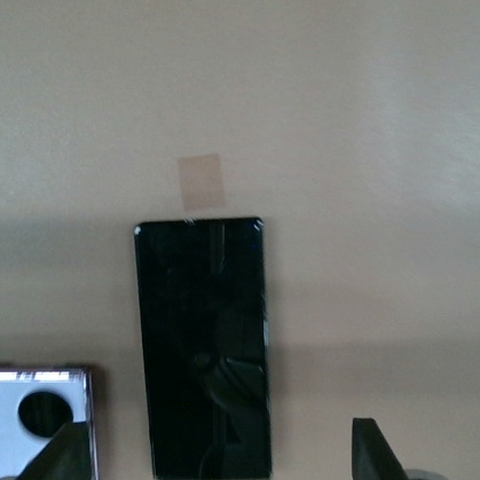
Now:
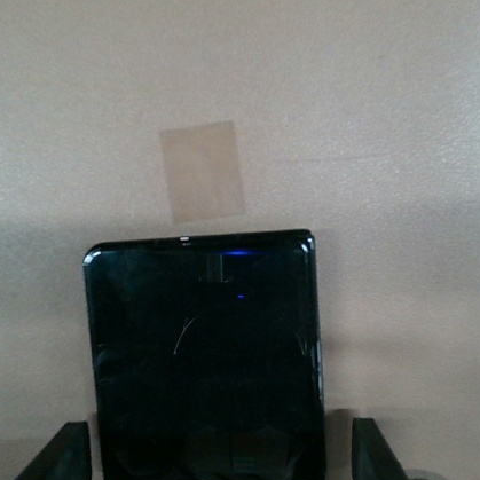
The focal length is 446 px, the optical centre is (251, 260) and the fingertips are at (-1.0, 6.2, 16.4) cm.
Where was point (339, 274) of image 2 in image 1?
[280, 244]
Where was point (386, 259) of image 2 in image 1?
[307, 235]
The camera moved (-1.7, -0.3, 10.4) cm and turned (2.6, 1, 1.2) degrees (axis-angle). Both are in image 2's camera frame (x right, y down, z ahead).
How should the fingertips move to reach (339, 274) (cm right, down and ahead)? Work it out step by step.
Match in image 1: (280, 244)
Lens distortion: small
Corrected for the turn = (280, 244) rotated by (-2.6, -1, -1.2) degrees = (272, 264)
Parallax in x = 272 - 339 = -67 px
Pixels from centre = 272 - 251 = 21 px
Depth = (focal length × move right - pixels from centre × move ahead) / parallax = (446 × (-1.7) - 21 × 10.4) / (-67) = (-758.2 - 218.4) / (-67) = -976.6 / (-67) = 14.6 cm
Right of the camera = (x - centre x) × depth / focal length = (339 - 251) × 14.6 / 446 = 2.9 cm
Down from the camera = (y - centre y) × depth / focal length = (274 - 260) × 14.6 / 446 = 0.5 cm
From the fingertips = (right, down, depth) - fingertips = (2.9, 0.5, 14.6) - (-1.0, 6.2, 16.4) = (3.9, -5.7, -1.8) cm
Would closing now pinch that exact spot? no
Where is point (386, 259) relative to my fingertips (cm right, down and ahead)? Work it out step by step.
Match in image 1: (307, 235)
Lens distortion: small
Corrected for the turn = (307, 235) rotated by (-2.6, -1, -1.2) degrees = (299, 254)
Parallax in x = 299 - 386 = -87 px
Pixels from centre = 299 - 251 = 48 px
Depth = (focal length × move right - pixels from centre × move ahead) / parallax = (446 × (-1.7) - 48 × 10.4) / (-87) = (-758.2 - 499.2) / (-87) = -1257.4 / (-87) = 14.5 cm
Right of the camera = (x - centre x) × depth / focal length = (386 - 251) × 14.5 / 446 = 4.4 cm
Down from the camera = (y - centre y) × depth / focal length = (259 - 260) × 14.5 / 446 = 0.0 cm
From the fingertips = (right, down, depth) - fingertips = (4.4, 0.0, 14.5) - (-1.0, 6.2, 16.4) = (5.4, -6.2, -1.9) cm
Would closing now pinch that exact spot? no
